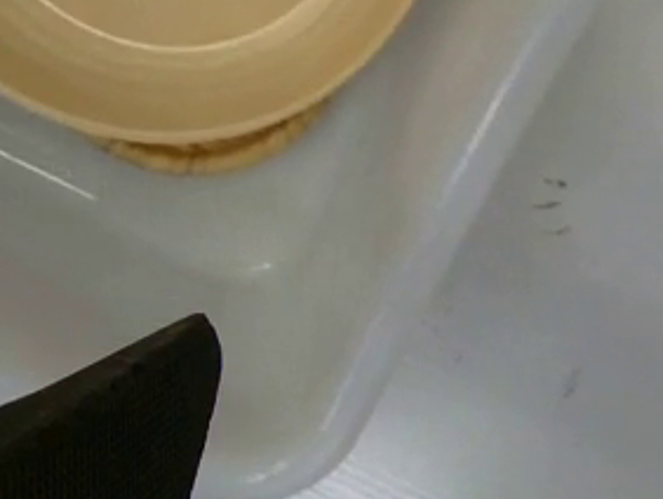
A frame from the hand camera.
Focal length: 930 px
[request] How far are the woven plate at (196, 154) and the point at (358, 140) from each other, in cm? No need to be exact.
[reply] 7 centimetres
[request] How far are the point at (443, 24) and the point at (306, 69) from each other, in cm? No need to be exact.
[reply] 5 centimetres
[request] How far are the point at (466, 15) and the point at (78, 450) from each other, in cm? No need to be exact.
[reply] 25 centimetres
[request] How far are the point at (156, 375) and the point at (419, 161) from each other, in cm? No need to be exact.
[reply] 19 centimetres
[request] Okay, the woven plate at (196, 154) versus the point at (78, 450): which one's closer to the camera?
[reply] the point at (78, 450)
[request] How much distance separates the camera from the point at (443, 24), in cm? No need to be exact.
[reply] 35 centimetres
